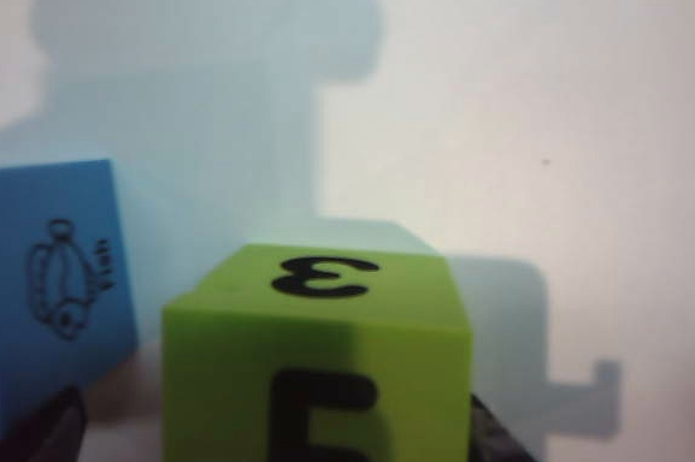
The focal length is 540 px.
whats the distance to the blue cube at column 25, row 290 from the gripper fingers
Approx. 5.0 cm
